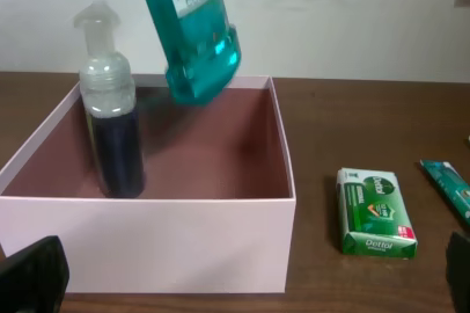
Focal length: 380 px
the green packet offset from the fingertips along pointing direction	6.9 inches
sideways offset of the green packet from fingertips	right: 4.1 inches
